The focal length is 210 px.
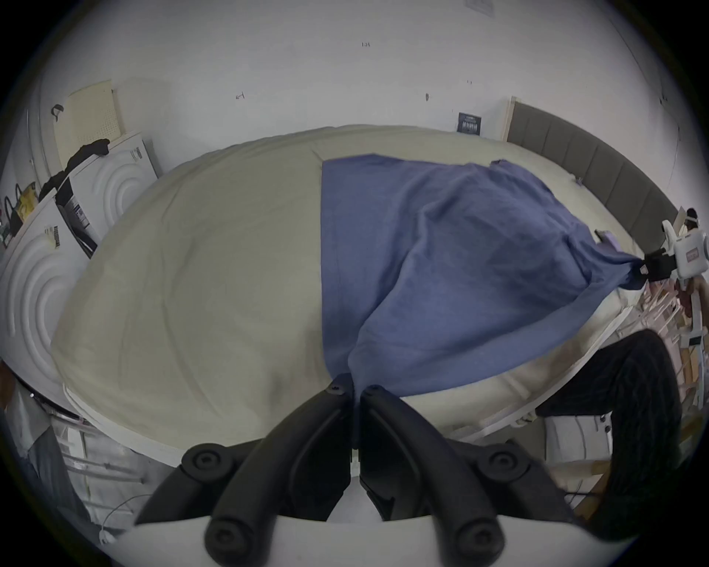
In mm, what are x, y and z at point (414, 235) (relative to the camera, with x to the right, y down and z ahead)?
(78, -63, 261)

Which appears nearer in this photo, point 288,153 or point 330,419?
point 330,419

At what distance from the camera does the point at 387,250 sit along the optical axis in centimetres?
24.5

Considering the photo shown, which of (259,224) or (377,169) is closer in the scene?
(259,224)

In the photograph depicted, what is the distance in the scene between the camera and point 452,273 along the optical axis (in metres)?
0.222

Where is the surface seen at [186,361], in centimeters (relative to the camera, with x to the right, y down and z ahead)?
(-17.7, 8.1, 16.4)

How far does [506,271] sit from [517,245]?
0.078m

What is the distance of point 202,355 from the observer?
6.69 inches

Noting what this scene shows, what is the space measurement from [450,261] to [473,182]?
28.0 centimetres

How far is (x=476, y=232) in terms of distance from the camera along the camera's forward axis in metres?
0.269

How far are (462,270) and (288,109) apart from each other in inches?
44.06

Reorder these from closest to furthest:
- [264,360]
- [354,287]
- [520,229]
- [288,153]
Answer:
[264,360], [354,287], [520,229], [288,153]

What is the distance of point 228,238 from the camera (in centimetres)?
27.9

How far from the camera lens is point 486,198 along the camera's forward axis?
1.140 feet

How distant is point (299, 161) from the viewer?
46.5 cm

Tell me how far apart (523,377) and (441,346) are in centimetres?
11.1

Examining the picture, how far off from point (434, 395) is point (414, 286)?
0.108 metres

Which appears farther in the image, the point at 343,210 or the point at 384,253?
the point at 343,210

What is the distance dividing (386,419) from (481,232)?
0.298 m

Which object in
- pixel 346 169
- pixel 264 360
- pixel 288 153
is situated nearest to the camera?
pixel 264 360

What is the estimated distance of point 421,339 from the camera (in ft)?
0.587

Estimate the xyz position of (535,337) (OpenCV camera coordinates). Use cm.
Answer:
(18.6, 5.5, 15.9)

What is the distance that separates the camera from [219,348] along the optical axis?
176 mm
